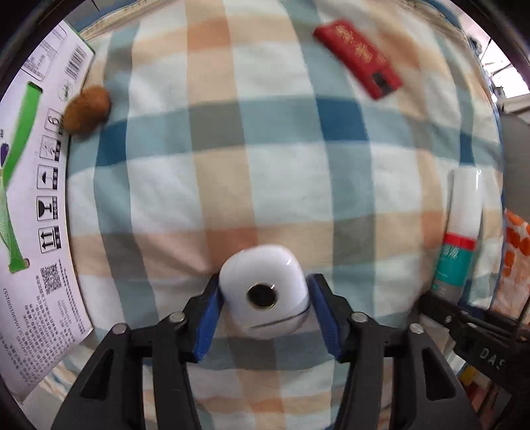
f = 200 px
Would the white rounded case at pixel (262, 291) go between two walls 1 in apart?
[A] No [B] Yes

[A]

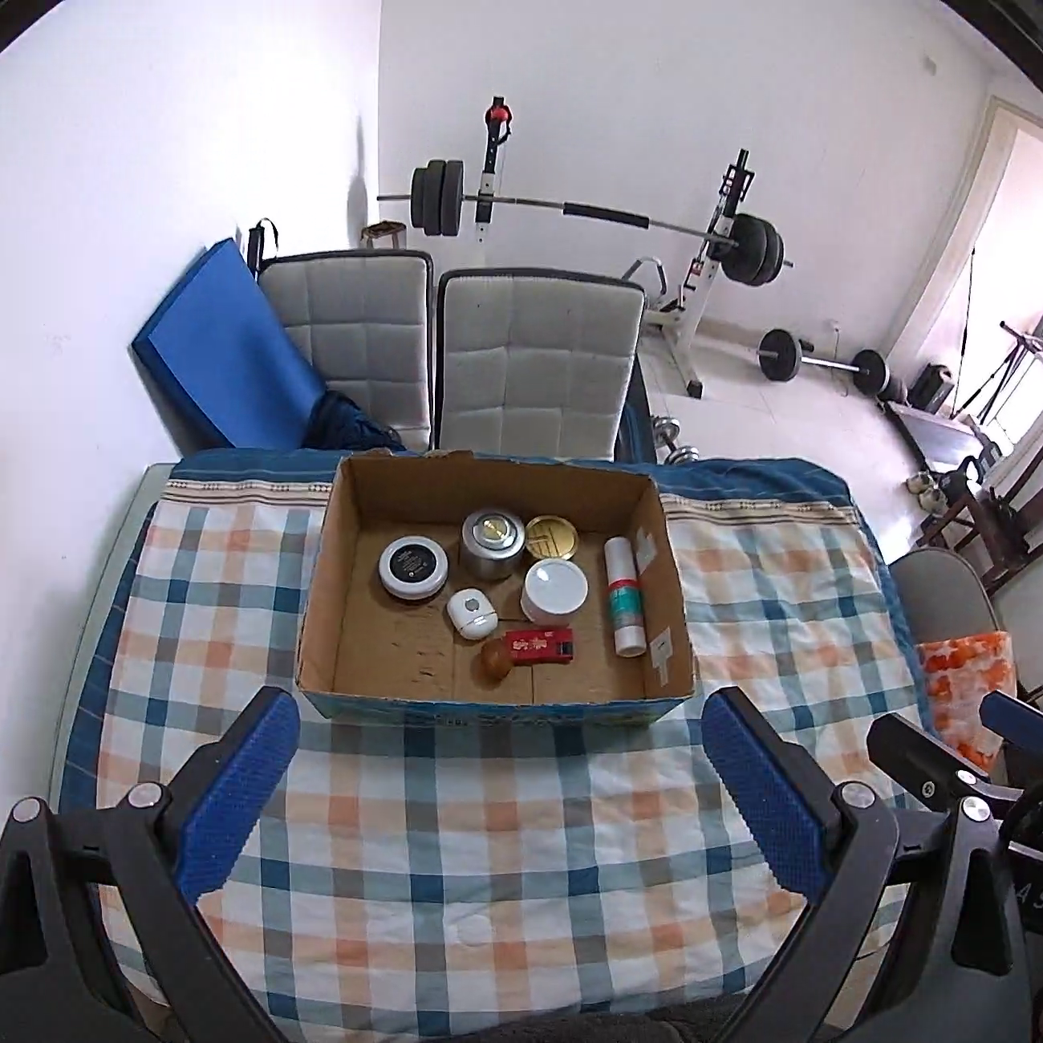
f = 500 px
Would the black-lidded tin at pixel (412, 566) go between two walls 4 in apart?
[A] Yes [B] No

[A]

